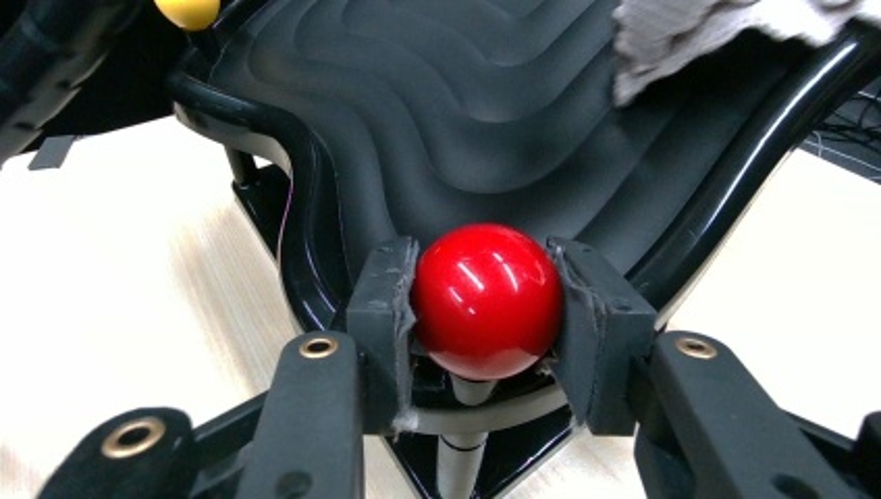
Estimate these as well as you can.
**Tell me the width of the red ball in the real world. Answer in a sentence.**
I'd say 2.7 centimetres.

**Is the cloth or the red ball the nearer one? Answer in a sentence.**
The red ball is the nearer one.

